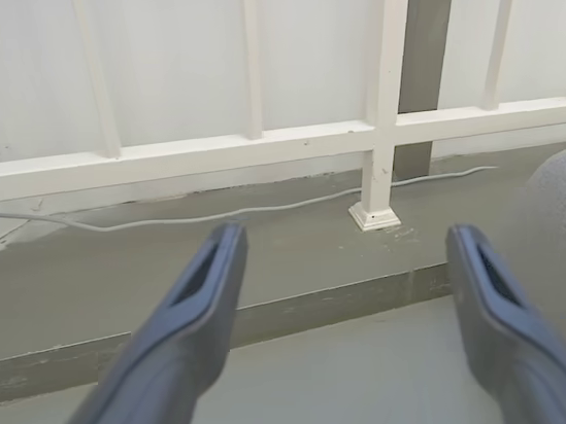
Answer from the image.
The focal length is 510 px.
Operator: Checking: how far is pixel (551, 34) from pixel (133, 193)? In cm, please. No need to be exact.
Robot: 93 centimetres
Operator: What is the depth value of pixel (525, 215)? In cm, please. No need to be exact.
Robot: 60 centimetres
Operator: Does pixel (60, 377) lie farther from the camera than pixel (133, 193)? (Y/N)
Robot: N
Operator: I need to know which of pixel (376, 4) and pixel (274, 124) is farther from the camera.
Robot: pixel (274, 124)
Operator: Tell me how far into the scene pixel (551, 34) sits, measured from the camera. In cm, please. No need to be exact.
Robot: 103 centimetres
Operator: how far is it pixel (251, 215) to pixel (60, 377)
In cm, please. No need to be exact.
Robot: 39 centimetres
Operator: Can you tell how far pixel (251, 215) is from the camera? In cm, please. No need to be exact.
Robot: 91 centimetres
